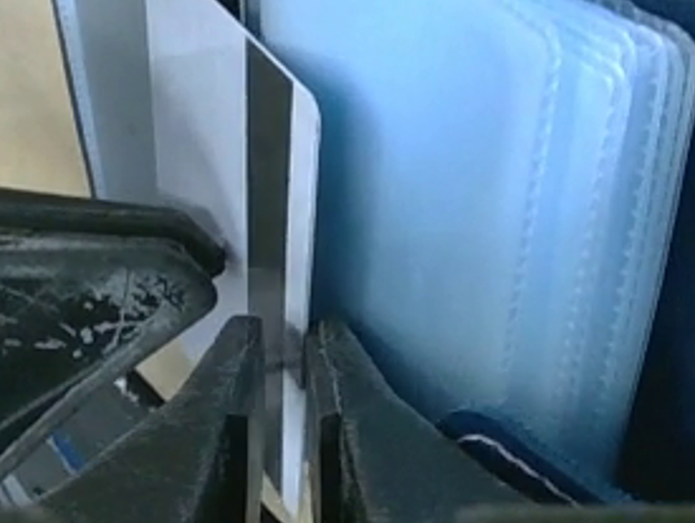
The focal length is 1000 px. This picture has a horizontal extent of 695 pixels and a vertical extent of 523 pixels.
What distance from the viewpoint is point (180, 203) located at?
17.1cm

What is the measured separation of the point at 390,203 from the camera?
12.2 cm

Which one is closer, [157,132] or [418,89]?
[418,89]

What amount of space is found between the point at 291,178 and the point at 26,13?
0.439 feet

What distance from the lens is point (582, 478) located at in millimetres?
103

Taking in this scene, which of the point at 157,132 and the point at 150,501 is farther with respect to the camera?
the point at 157,132

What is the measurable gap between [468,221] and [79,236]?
0.07 metres

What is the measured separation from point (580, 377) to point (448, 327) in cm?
2.1

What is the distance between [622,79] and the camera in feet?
0.28

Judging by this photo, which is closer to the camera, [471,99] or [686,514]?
[686,514]

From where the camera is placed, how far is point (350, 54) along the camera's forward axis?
0.12 meters

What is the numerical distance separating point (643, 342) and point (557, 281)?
10mm

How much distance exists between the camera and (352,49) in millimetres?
117

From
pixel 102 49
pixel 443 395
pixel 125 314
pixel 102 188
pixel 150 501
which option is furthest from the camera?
pixel 102 188

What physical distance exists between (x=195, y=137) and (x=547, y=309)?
0.243 feet

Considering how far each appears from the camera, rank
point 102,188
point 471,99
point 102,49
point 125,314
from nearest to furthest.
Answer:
1. point 471,99
2. point 125,314
3. point 102,49
4. point 102,188

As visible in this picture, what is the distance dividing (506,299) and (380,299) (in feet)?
0.09

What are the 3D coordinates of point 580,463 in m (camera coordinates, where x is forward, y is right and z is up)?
(0.106, 0.024, -0.021)

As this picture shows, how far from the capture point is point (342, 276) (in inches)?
5.41

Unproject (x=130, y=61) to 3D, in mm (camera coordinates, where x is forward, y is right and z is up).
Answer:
(171, -38, 35)

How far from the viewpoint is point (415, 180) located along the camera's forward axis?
11.6 centimetres

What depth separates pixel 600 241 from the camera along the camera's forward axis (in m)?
0.09

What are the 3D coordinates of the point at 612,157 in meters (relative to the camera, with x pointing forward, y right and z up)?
(0.088, 0.023, 0.009)
